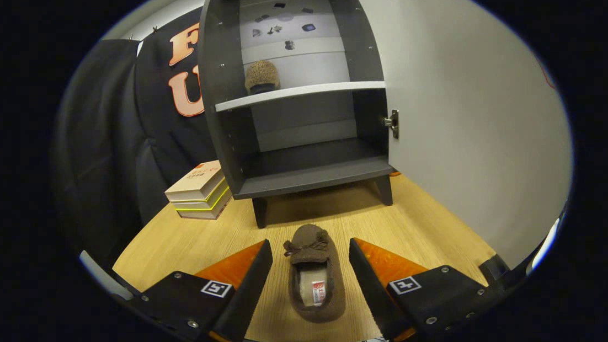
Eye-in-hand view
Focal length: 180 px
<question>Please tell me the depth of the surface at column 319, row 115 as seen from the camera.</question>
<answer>The surface at column 319, row 115 sits about 53.3 cm away.</answer>
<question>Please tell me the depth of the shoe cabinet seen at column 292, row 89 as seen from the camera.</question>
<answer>The shoe cabinet seen at column 292, row 89 sits about 27.4 cm away.</answer>
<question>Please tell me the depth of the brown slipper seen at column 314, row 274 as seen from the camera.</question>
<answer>The brown slipper seen at column 314, row 274 sits about 23.2 cm away.</answer>
